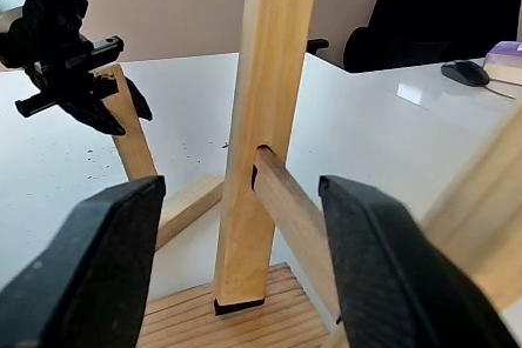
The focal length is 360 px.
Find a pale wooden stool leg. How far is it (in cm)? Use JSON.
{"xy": [279, 2], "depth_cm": 18.9}
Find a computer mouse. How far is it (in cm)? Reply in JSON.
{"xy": [467, 73], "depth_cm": 74.2}
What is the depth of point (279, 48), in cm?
19.8
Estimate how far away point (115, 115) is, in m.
0.301
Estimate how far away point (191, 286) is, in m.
0.292
